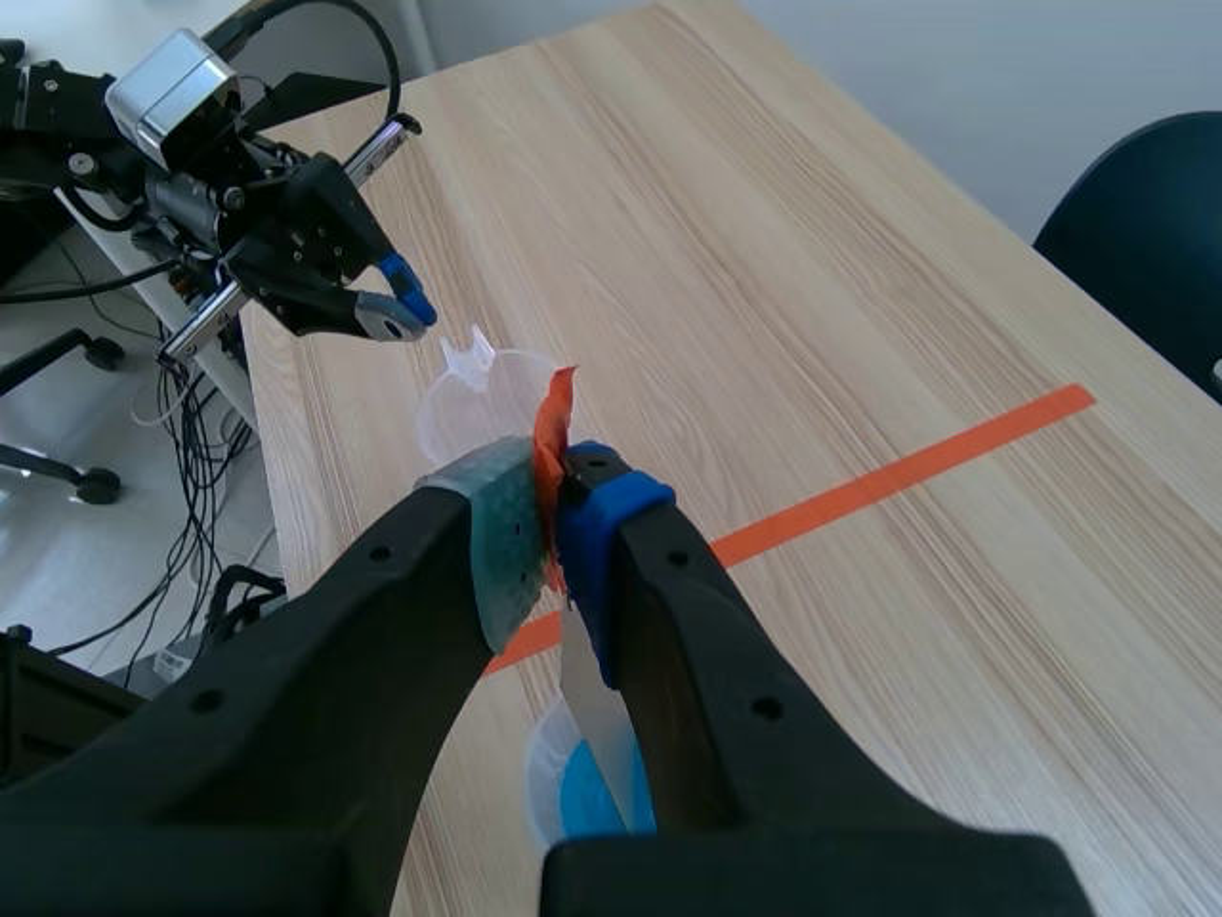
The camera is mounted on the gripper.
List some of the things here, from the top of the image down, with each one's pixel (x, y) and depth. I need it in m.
- dark green chair: [1138, 232]; 0.572 m
- orange tape: [543, 633]; 0.449 m

